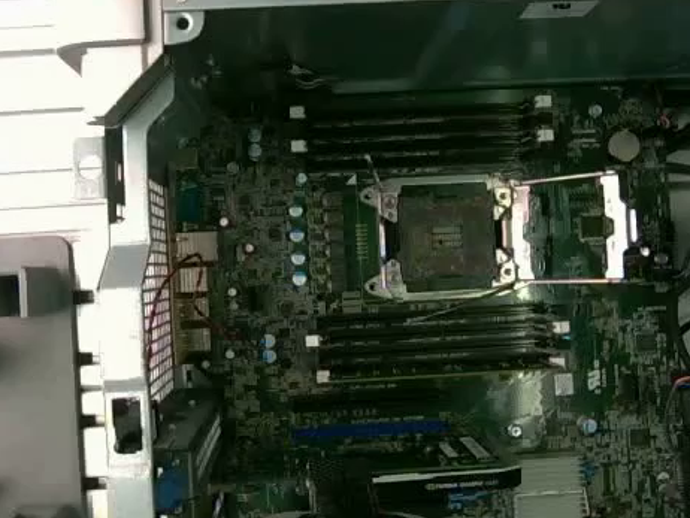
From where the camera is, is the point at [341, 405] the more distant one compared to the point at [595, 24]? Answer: Yes.
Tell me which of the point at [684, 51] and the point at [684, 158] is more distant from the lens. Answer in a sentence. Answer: Looking at the point at [684, 51] and the point at [684, 158], the one further back is the point at [684, 158].
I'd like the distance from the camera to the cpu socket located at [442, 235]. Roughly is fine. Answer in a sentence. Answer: The cpu socket located at [442, 235] appears at a camera distance of 37 cm.
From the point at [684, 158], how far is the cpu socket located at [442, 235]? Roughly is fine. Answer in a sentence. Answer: The point at [684, 158] and the cpu socket located at [442, 235] are 17 cm apart.
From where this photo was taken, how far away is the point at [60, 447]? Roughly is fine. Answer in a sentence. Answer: The estimated depth of the point at [60, 447] from the camera is 36 cm.
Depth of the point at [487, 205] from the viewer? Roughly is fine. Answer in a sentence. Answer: The z-distance from the camera to the point at [487, 205] is 37 cm.
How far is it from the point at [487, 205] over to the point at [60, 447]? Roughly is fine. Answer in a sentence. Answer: A string stretched from the point at [487, 205] to the point at [60, 447] would measure 31 cm.
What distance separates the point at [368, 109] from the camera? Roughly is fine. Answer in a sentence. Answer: The point at [368, 109] sits 36 cm from the camera.
